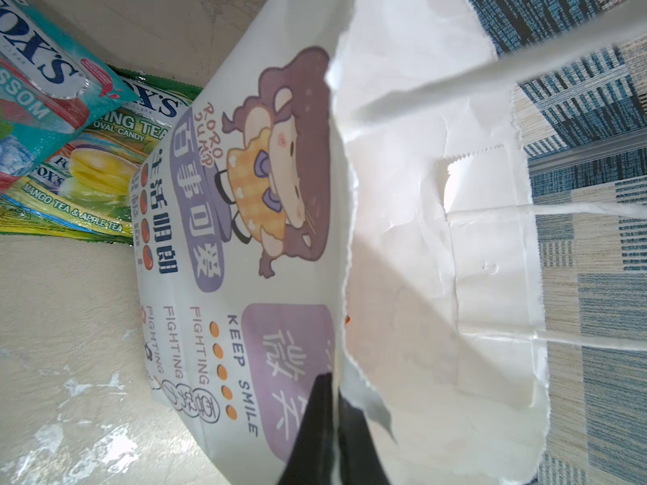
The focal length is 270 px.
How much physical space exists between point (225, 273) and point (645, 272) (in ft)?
2.89

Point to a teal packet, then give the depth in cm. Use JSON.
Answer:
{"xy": [23, 96], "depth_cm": 20.0}

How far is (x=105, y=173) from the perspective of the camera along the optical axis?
0.772 ft

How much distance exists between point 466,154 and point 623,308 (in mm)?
730

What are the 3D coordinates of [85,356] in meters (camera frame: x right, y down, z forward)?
(-0.202, 0.091, 0.241)

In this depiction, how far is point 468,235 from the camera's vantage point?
218 mm

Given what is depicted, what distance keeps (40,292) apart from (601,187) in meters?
1.05

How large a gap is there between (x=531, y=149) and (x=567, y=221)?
0.21 m

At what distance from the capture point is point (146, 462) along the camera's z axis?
25.8 cm

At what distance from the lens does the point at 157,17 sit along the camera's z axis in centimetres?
28.9

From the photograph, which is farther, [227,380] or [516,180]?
[516,180]

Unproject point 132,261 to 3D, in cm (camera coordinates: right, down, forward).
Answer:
(-17.9, 1.7, 26.2)

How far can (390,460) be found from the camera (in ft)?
0.60

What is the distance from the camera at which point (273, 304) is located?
0.11 metres

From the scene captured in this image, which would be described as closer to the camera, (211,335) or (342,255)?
(342,255)

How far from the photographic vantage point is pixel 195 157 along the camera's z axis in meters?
0.14

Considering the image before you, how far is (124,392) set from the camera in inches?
9.95

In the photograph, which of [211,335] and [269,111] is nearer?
[269,111]
